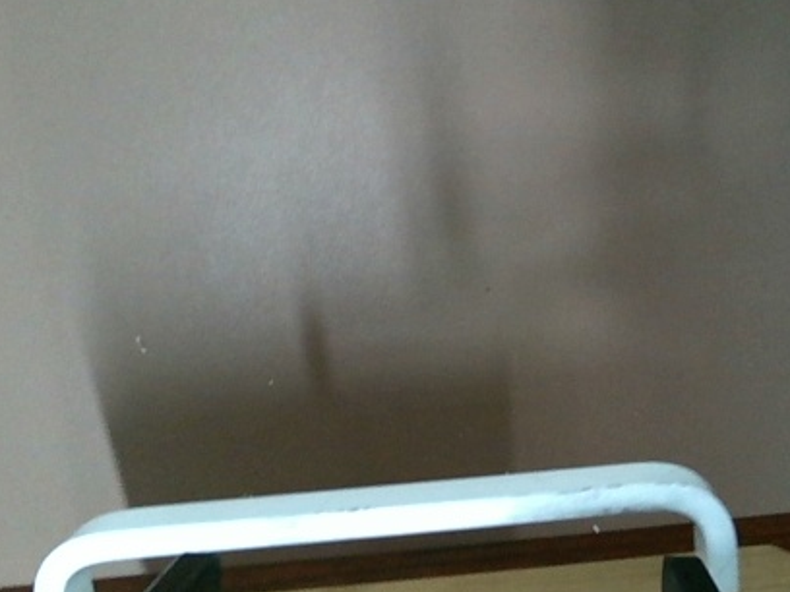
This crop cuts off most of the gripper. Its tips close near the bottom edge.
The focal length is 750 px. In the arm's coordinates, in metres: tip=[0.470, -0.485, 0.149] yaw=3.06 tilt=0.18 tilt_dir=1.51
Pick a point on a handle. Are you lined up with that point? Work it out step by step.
Handle: at (390, 517)
Going straight down, the gripper lands at: (463, 338)
Gap right in the image ~ -0.013 m
Gap up in the image ~ 0.007 m (as if seen from straight overhead; perspective puts the point's pixel below the landing spot)
Image right, in the arm's axes = (cos(yaw), sin(yaw)) = (cos(3.06), sin(3.06)) = (-0.997, 0.082)
Image up, in the arm's axes = (-sin(yaw), cos(yaw)) = (-0.082, -0.997)
Move = gap right * image right + gap up * image up = -0.013 * (-0.997, 0.082) + 0.007 * (-0.082, -0.997) = (0.012, -0.008) m
Goal = tip + move = (0.470, -0.485) + (0.012, -0.008) = (0.482, -0.493) m
Distance to move = sqrt(0.012**2 + (-0.008)**2) = 0.014 m
Lined up (within 0.02 m)? 0.014 < 0.02, so yes
